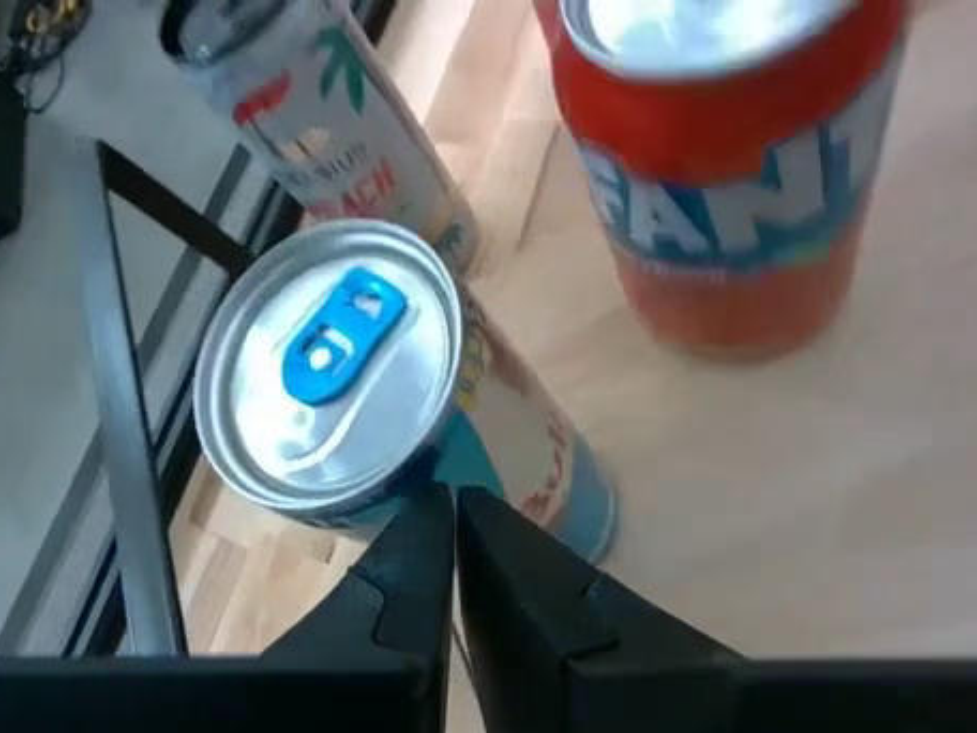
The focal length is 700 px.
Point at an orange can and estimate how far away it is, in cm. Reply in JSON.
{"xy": [729, 93], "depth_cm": 11.8}
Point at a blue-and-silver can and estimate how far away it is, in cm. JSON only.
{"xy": [367, 386], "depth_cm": 11.3}
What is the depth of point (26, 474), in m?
1.717
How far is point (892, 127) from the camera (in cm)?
21.8
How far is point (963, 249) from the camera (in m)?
0.198
